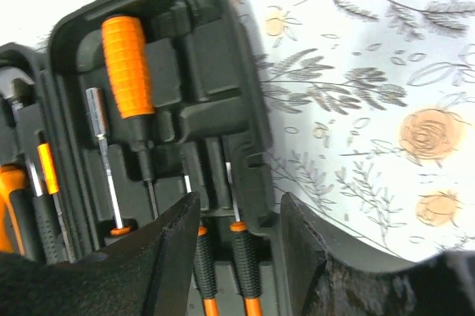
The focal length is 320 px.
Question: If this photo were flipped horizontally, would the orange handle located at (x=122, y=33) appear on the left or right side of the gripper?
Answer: right

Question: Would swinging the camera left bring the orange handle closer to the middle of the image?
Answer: yes

